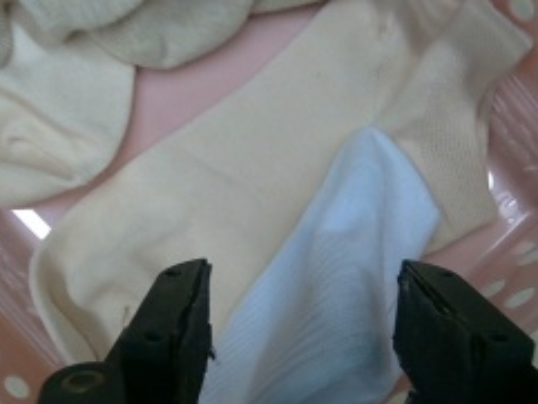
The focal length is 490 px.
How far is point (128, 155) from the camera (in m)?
0.167
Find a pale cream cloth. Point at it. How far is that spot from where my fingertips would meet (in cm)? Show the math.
Where the fingertips would meet: at (301, 295), depth ~ 11.2 cm
Pale cream cloth: at (206, 199), depth ~ 16.6 cm
Ahead = object depth - fingertip depth = 16.6 - 11.2 = 5.4 cm
Right of the fingertips ~ -2.8 cm
Down from the fingertips ~ -3.0 cm
Distance = sqrt(ahead**2 + right**2 + down**2) = sqrt(5.4**2 + (-2.8)**2 + (-3.0)**2) = 6.8 cm
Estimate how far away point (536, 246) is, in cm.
15.1
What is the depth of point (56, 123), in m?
0.161
